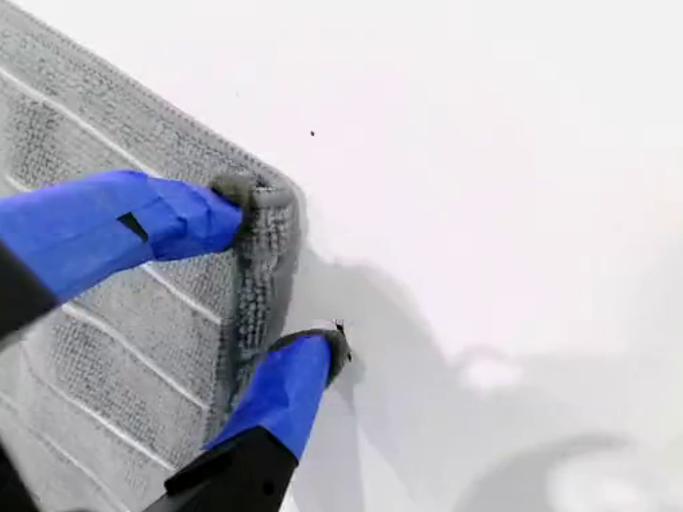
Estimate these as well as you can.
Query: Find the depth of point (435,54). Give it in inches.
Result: 5.2
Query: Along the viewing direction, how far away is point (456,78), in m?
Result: 0.131
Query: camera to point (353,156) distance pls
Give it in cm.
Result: 14.4
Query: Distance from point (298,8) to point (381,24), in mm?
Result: 21
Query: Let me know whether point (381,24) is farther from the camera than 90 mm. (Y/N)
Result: Y.
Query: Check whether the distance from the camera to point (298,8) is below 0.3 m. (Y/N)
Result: Y.
